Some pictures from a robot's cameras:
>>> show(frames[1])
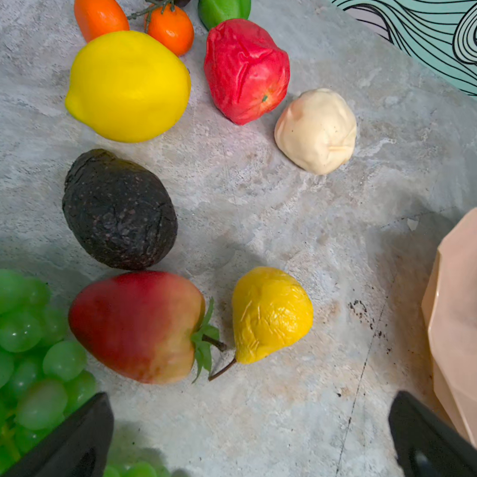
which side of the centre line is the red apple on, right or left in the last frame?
left
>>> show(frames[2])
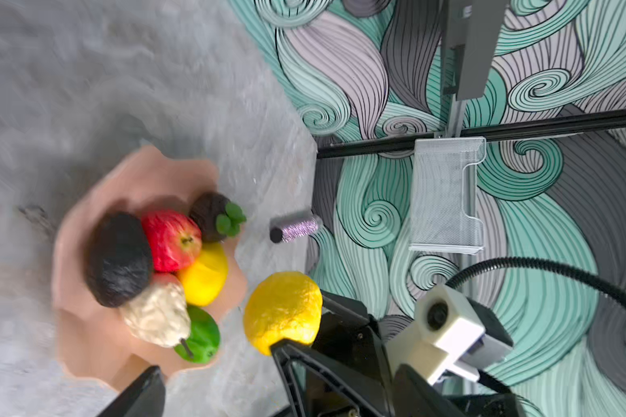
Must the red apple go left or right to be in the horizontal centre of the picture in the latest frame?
right
